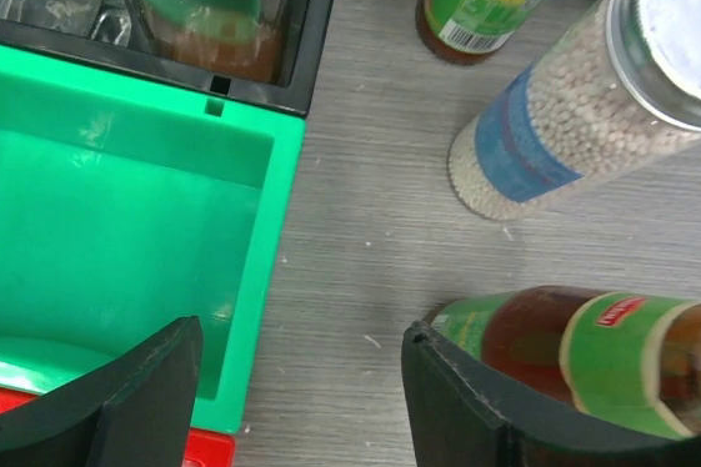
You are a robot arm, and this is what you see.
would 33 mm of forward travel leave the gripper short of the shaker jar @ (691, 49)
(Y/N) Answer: Y
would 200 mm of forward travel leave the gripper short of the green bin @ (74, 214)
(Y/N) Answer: N
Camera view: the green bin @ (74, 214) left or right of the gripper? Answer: Left
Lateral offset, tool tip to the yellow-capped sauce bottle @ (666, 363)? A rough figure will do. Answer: 8 cm to the right
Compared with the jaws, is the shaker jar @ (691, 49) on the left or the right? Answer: Right
